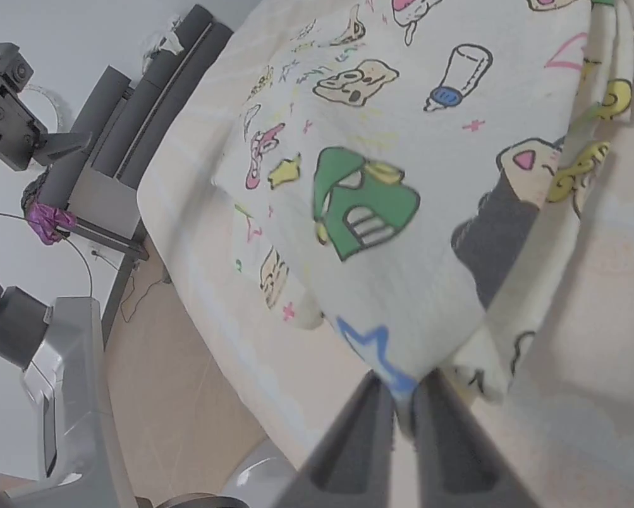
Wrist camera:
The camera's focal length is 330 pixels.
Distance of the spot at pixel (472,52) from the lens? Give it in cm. 10.7 centimeters or so.
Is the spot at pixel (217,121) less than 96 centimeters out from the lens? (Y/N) Y
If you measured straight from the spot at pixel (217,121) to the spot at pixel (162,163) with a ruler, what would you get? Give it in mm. Close to 262 millimeters.
